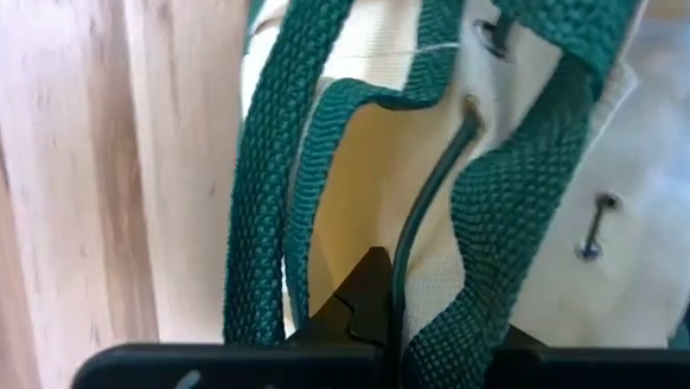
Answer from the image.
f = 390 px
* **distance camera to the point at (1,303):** 15 cm
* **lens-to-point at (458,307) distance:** 7 cm
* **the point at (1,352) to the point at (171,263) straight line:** 7 cm
